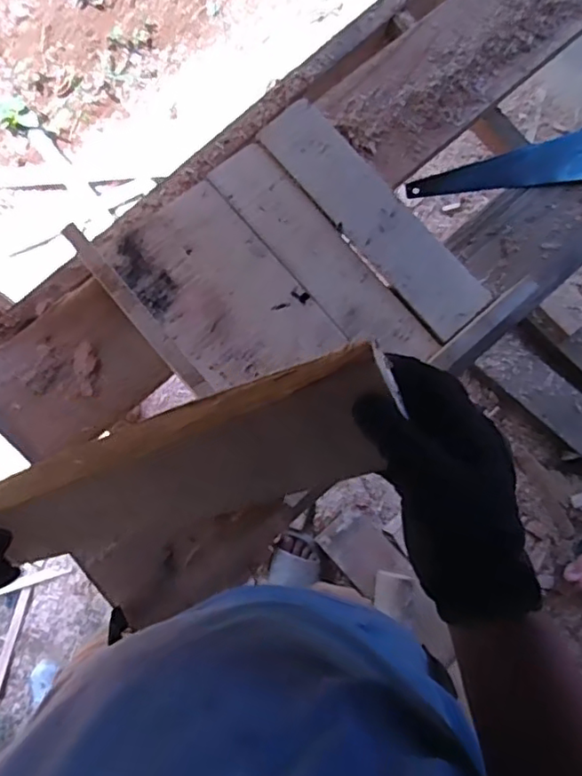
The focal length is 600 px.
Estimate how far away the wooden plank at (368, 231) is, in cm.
82.3
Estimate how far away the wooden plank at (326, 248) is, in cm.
81.4
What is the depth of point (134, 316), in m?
0.71
